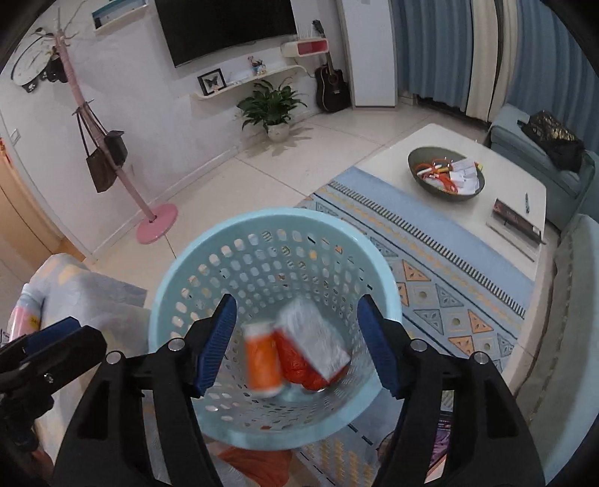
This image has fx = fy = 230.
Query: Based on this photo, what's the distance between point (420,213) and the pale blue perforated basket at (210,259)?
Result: approx. 0.538 m
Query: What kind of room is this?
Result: It looks like a living room with a pale tiled floor.
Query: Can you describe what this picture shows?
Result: A black gripper is positioned around a light blue perforated basket holding a few items, with a coffee table, sofas, a potted plant and a wall-mounted screen in the room beyond.
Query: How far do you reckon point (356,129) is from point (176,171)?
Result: approx. 1.506 m
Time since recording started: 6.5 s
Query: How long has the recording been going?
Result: 6.5 seconds
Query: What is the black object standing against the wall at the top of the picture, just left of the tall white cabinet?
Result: A guitar
